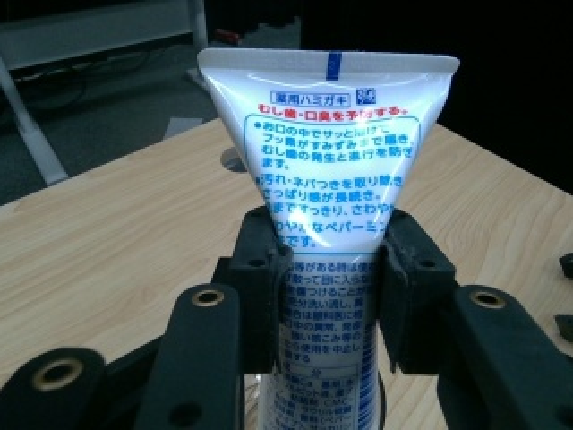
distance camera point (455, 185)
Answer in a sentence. Seen from the camera, point (455, 185) lies at a depth of 43.3 centimetres.
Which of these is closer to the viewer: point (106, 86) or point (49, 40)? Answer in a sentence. Weighing point (106, 86) against point (49, 40) for camera distance, the nearer is point (49, 40).
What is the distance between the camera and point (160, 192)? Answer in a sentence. The distance from the camera to point (160, 192) comes out to 39.8 centimetres.
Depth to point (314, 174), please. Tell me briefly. The z-distance from the camera to point (314, 174) is 8.6 centimetres.
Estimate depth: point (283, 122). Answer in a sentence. From the viewpoint of this photo, point (283, 122) is 8.5 centimetres away.
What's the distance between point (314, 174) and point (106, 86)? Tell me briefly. The distance separating point (314, 174) and point (106, 86) is roughly 188.9 centimetres.
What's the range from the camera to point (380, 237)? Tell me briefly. Point (380, 237) sits 9.0 centimetres from the camera.
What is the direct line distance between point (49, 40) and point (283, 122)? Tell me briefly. The distance of point (49, 40) from point (283, 122) is about 163.2 centimetres.
